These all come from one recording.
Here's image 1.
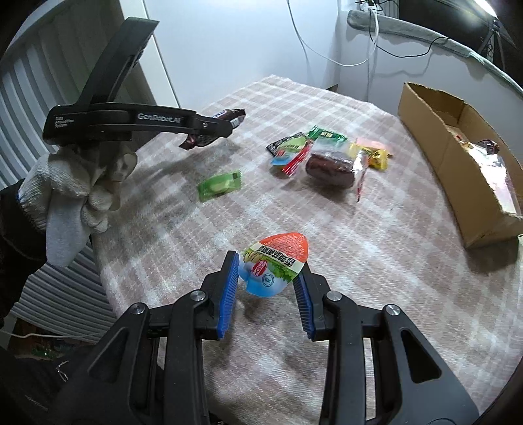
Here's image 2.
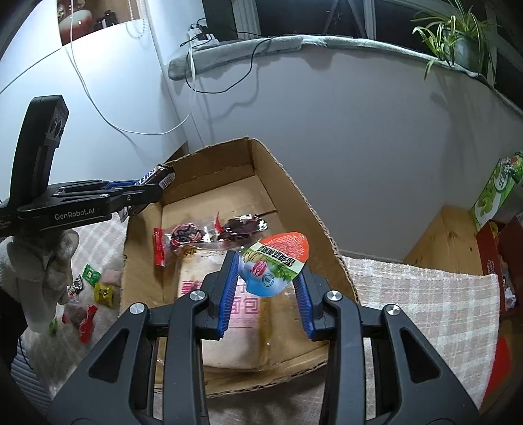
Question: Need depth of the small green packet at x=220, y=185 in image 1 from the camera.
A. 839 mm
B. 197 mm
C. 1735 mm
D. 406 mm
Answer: B.

